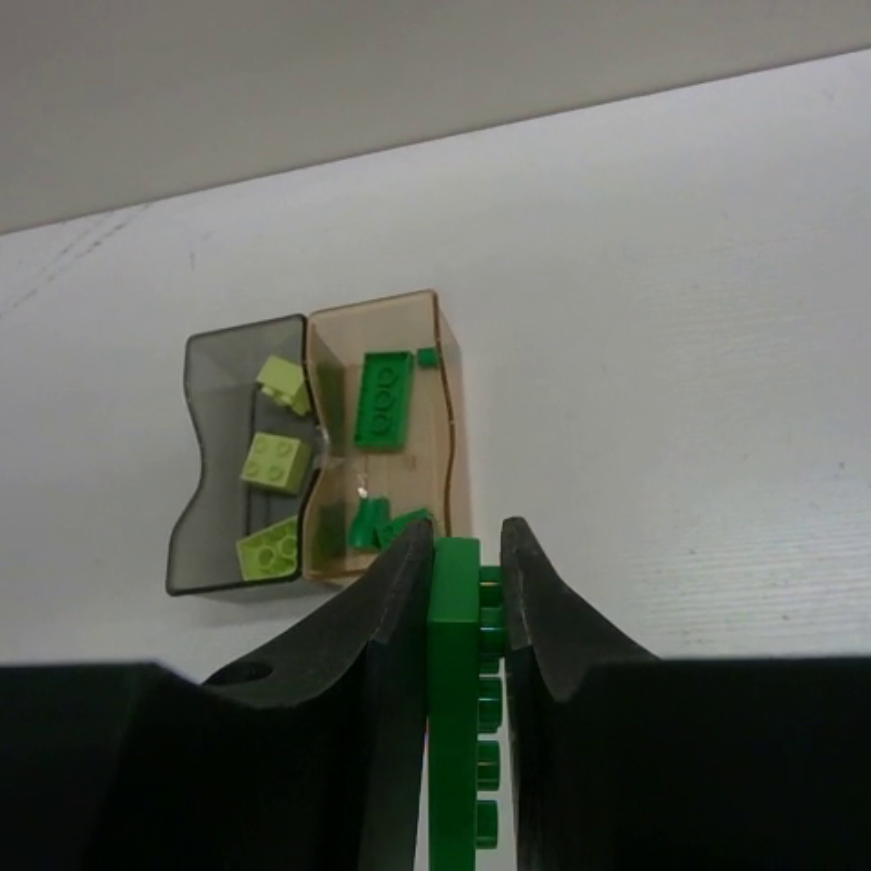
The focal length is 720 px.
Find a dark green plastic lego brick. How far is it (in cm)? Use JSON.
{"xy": [389, 371], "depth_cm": 46.1}
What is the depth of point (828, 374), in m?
0.410
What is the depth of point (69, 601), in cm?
46.6
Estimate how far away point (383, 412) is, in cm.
45.2
